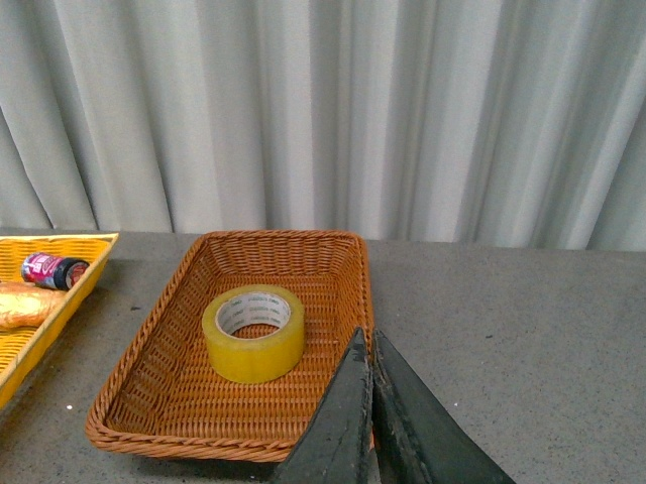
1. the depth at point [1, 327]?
That's 494 millimeters.
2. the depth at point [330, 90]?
That's 627 millimeters.
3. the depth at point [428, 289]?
That's 589 millimeters.
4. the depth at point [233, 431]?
That's 374 millimeters.
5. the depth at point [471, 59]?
That's 569 millimeters.
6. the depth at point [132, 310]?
That's 554 millimeters.
